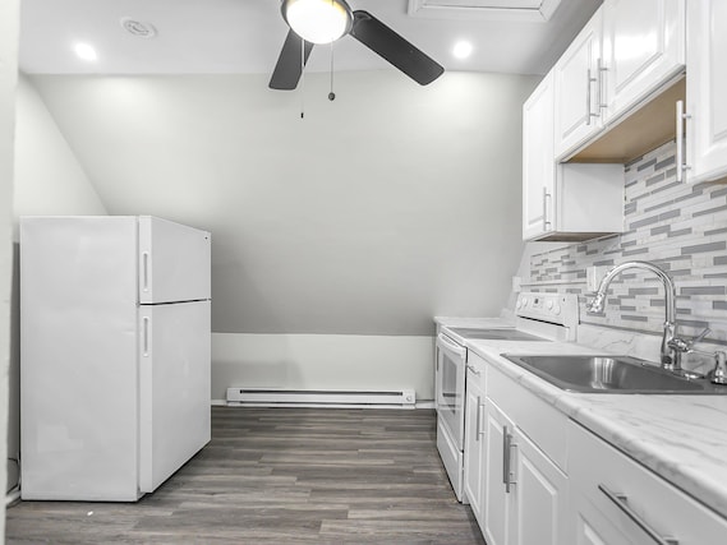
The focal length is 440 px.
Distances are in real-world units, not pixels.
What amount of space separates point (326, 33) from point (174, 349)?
6.42 ft

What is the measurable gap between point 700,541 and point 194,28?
2.77m

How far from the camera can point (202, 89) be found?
282cm

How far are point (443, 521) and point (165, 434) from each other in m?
1.59

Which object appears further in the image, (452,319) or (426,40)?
(452,319)

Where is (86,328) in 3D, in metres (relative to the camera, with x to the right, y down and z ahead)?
(-1.47, 0.30, 2.39)

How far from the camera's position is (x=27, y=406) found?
7.90 ft

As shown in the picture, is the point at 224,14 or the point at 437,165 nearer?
the point at 224,14

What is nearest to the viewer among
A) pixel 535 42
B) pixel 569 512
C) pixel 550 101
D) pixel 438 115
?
pixel 569 512

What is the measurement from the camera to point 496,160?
118 inches

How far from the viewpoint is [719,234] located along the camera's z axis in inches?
53.3

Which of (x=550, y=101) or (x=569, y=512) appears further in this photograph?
(x=550, y=101)

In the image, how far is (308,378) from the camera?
4178 millimetres

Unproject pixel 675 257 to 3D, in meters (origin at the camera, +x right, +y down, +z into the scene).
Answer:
(1.14, -0.06, 1.58)

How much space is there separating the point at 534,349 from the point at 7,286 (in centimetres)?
184

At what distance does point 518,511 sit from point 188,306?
2.21 metres

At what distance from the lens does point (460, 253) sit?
3.50 metres

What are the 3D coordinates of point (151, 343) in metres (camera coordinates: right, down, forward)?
(-1.14, 0.39, 2.41)

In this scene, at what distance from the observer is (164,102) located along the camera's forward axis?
2.88m

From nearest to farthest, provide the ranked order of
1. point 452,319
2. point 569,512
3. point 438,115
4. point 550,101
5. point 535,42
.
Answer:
point 569,512 < point 550,101 < point 535,42 < point 438,115 < point 452,319

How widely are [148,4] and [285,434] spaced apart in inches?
112

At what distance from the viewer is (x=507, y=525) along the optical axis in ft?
5.02

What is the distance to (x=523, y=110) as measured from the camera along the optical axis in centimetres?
254
